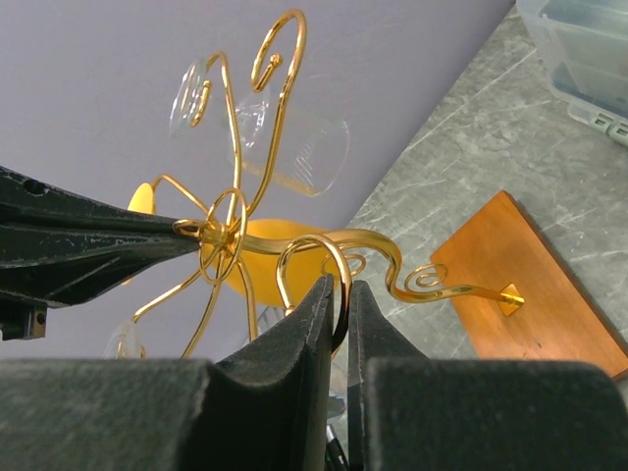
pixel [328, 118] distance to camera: 598 millimetres
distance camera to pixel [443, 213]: 541 millimetres
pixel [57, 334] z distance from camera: 678 millimetres
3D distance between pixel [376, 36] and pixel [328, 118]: 124 millimetres
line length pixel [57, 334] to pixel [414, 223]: 556 millimetres
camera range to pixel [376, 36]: 555 millimetres
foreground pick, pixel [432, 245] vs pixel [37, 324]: Pixel [37, 324]
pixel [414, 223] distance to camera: 576 millimetres
